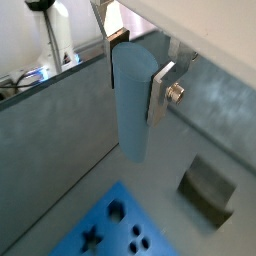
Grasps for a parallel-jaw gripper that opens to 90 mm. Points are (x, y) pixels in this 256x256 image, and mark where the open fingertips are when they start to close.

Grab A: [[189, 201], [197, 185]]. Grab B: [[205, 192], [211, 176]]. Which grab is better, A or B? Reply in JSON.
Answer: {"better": "A", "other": "misses"}

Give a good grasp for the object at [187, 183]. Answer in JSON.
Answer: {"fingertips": [[206, 191], [214, 227]]}

